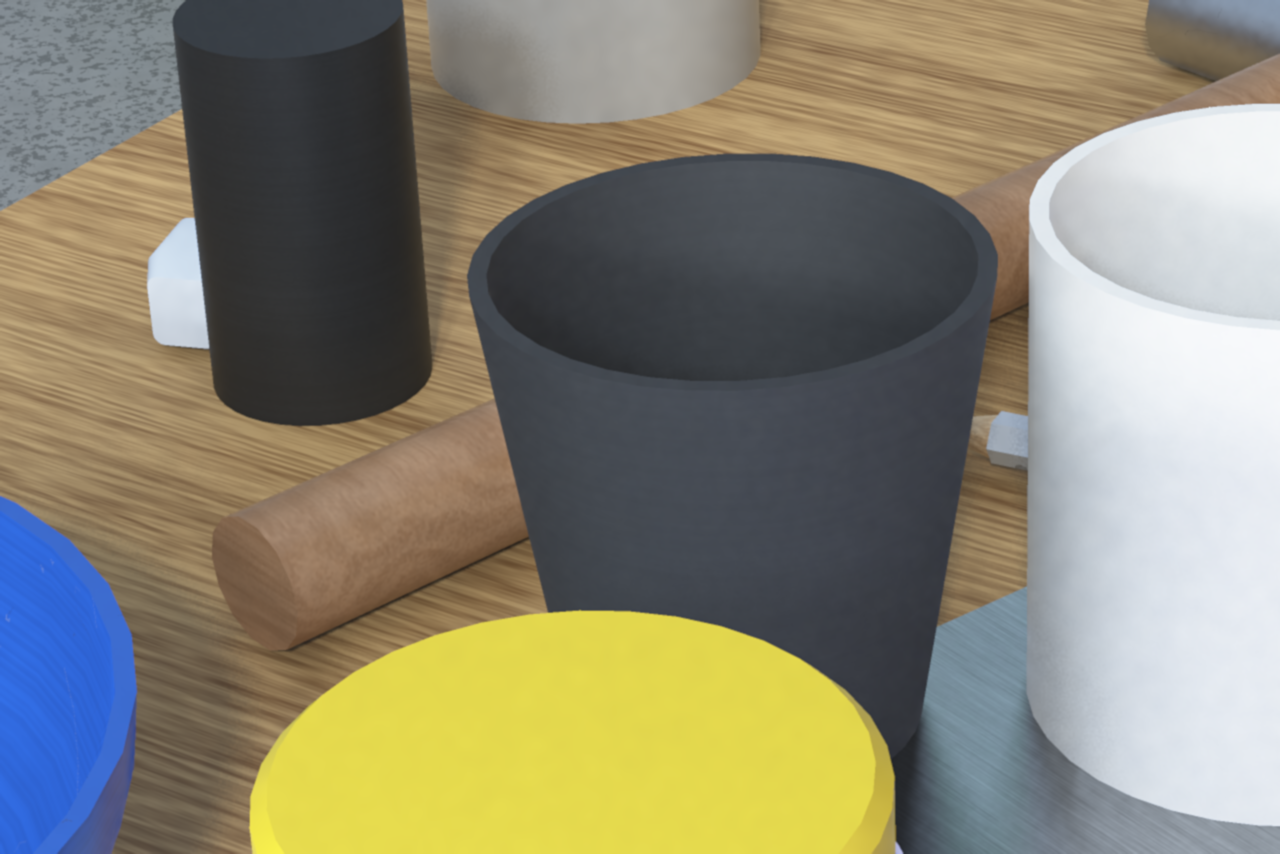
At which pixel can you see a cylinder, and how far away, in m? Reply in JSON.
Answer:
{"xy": [305, 205], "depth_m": 0.690}

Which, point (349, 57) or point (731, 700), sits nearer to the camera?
point (731, 700)

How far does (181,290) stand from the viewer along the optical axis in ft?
2.401

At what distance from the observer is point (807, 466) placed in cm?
55.1

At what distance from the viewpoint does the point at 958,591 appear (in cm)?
64.9

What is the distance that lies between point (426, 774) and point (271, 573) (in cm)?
23.0

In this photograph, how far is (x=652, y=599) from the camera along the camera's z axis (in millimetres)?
569

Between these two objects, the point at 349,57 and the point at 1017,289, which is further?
the point at 1017,289

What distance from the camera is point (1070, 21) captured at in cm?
86.7

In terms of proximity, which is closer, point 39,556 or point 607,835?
point 607,835

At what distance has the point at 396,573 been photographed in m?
0.640

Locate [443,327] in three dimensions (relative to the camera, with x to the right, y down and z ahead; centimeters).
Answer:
(-3.9, -2.0, 74.5)

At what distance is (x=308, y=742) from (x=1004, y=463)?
28.9 cm

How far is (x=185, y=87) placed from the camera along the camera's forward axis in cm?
69.1

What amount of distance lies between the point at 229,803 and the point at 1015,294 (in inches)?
8.09

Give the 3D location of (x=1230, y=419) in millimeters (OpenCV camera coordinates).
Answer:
(86, -1, 547)

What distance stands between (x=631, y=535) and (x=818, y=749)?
160mm

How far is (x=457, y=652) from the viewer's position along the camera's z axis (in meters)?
0.425
